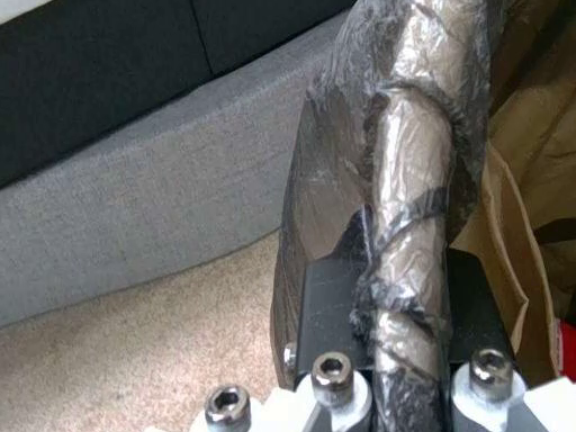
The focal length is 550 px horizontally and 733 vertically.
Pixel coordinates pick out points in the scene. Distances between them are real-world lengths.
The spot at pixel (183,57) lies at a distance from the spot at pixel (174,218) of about 6.2in.
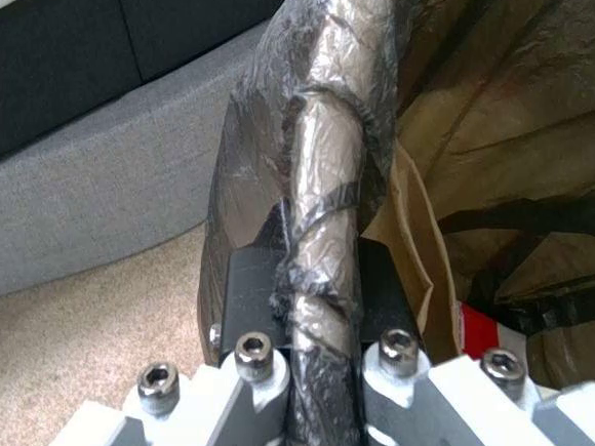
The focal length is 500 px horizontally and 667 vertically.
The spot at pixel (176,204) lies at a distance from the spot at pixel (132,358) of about 6.7in.
